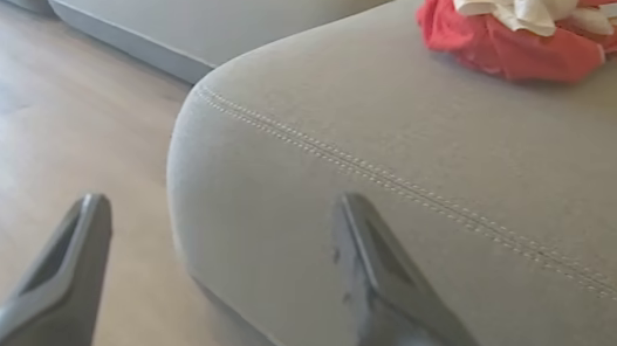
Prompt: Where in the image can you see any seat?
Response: x=544, y=206

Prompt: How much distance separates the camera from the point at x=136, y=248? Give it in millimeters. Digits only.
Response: 848

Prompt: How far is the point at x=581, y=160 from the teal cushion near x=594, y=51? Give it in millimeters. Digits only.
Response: Not visible

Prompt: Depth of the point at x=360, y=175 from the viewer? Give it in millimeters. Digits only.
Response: 450

